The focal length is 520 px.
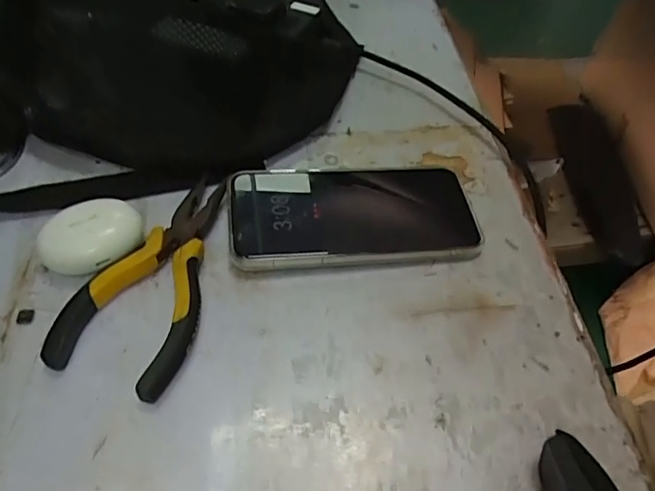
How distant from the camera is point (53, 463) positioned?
0.249m

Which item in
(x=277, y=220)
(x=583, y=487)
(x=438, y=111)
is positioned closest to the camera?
(x=583, y=487)

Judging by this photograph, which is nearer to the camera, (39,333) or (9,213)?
(39,333)

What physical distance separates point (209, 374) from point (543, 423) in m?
0.180

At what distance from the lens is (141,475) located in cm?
24.7

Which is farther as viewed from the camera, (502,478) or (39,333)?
(39,333)

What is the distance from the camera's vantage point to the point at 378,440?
26.7 cm

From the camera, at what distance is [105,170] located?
373 mm

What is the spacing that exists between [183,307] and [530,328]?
0.204 metres

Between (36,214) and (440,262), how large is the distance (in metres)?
0.265

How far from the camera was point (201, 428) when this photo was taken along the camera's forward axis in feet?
0.861

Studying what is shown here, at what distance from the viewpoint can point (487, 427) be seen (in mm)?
271

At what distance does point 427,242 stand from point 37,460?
242 mm

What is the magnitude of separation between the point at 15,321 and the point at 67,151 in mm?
137

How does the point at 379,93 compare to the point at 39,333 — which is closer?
the point at 39,333

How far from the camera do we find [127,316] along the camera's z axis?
0.301 metres

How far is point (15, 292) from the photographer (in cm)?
30.5

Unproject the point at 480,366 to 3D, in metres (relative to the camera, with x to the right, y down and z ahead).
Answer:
(0.087, 0.069, 0.297)

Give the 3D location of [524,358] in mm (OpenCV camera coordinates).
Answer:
(113, 65, 301)

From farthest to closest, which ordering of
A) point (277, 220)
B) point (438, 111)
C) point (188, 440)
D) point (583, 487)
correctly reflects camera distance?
1. point (438, 111)
2. point (277, 220)
3. point (188, 440)
4. point (583, 487)

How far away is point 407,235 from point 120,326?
0.594 feet

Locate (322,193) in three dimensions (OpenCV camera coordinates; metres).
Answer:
(-0.003, -0.035, 0.350)

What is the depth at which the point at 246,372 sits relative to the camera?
0.284 metres
